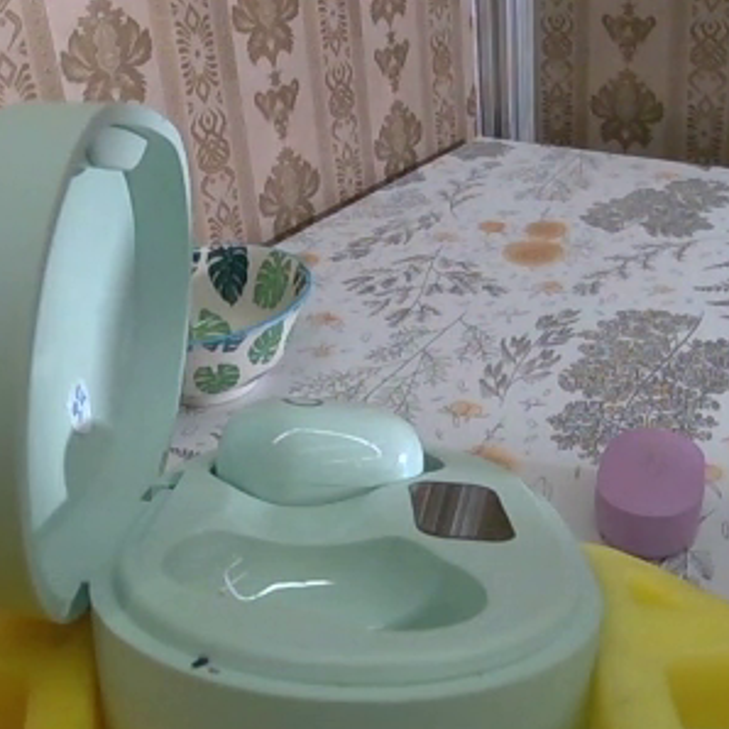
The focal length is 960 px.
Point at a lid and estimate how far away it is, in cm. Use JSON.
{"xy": [72, 463], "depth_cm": 8.6}
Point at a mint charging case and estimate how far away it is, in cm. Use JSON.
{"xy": [351, 666], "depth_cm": 5.8}
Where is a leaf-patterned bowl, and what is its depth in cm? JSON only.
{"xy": [245, 287], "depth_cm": 55.4}
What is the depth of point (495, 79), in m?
0.89
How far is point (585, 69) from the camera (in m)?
0.86
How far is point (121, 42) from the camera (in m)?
0.58
